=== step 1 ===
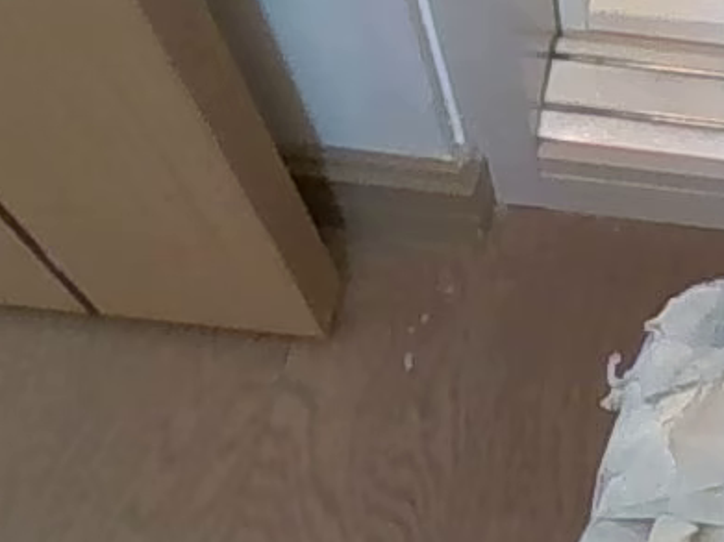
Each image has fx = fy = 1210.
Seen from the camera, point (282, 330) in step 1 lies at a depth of 30.9 inches.
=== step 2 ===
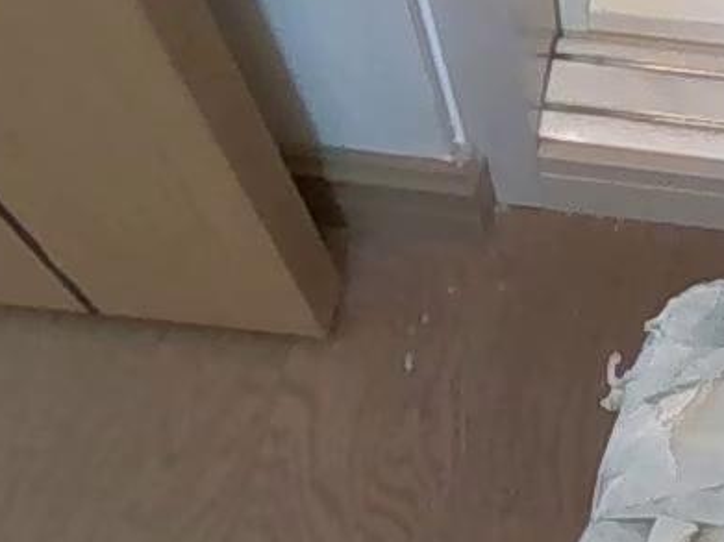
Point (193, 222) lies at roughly 26.8 inches from the camera.
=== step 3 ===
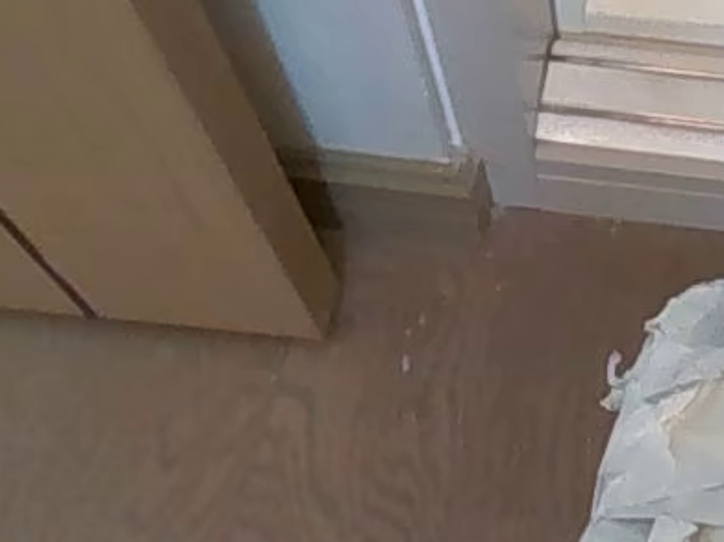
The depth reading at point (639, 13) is 31.8 inches.
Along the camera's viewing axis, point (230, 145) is 24.7 inches out.
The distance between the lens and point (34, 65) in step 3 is 22.9 inches.
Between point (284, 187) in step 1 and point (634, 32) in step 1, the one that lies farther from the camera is point (634, 32) in step 1.
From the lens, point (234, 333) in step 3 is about 32.4 inches away.
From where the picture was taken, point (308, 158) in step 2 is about 31.7 inches away.
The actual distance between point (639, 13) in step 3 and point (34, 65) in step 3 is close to 16.0 inches.
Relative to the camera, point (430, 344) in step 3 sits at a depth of 31.2 inches.
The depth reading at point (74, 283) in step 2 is 30.8 inches.
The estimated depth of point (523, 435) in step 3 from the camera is 29.4 inches.
